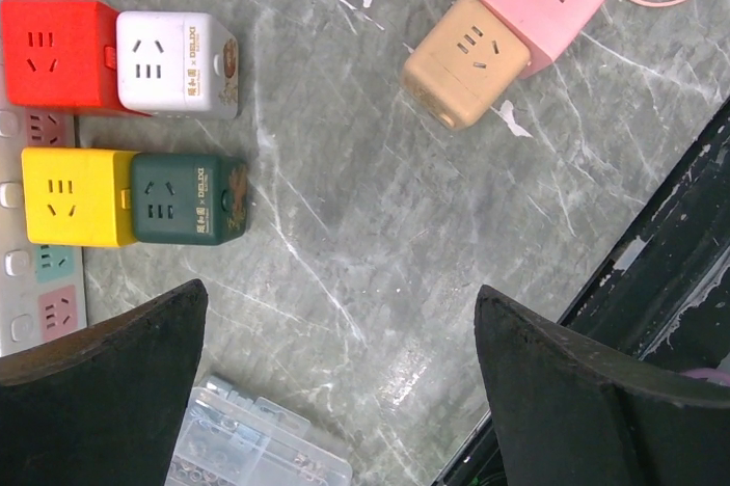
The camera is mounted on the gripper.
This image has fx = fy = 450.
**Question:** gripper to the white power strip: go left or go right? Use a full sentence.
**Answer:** The lateral correction needed for the white power strip is to the left.

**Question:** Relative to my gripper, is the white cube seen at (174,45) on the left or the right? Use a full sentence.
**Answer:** To reach the white cube seen at (174,45), the hand has to go left.

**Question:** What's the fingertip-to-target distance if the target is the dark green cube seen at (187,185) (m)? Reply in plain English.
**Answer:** Distance from the fingertips to the dark green cube seen at (187,185): 0.165 metres.

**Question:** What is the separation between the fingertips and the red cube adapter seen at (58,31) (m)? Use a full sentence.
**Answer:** Right now, the red cube adapter seen at (58,31) is 0.238 metres from the gripper tips.

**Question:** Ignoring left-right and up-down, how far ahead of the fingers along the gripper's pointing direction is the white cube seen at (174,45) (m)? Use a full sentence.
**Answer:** Along where the gripper points, the separation between its tips and the white cube seen at (174,45) is 0.171 metres.

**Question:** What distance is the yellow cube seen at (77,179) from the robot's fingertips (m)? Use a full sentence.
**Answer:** The distance from the fingertips to the yellow cube seen at (77,179) is 0.206 metres.

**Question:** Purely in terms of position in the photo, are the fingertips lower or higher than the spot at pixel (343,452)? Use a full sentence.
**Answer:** In the photo, the fingertips appear higher than the spot at pixel (343,452).

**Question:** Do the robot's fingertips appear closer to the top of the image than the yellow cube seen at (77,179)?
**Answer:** No.

